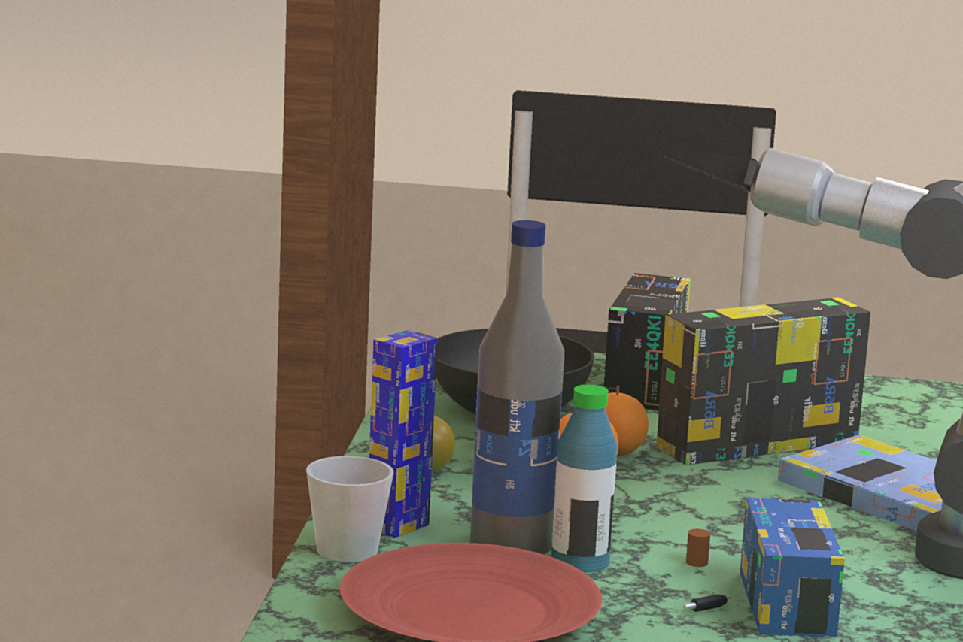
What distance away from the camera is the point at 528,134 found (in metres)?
3.805

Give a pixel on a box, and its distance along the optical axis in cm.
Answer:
[404, 425], 214.8 cm

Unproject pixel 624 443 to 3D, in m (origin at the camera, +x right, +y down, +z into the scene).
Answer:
(0.144, 0.124, 2.395)

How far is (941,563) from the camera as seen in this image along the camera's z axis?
2.146 meters

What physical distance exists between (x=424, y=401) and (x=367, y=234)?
2105mm

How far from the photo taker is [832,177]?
6.909ft

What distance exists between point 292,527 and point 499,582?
194.4cm

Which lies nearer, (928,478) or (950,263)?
(950,263)

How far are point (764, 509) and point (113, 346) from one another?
3.337 m

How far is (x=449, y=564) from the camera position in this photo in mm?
2090

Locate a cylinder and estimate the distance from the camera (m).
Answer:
[697, 547], 2.137 m

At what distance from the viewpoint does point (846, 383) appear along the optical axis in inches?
97.28

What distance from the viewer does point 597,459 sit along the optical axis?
2088 mm

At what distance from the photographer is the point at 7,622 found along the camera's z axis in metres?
3.791

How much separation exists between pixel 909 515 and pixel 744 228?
14.326 feet

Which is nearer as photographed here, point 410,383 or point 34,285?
point 410,383

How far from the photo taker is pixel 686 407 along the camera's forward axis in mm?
2393

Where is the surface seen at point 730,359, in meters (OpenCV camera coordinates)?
(0.250, 0.039, 2.394)

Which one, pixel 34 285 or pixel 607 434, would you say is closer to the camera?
pixel 607 434
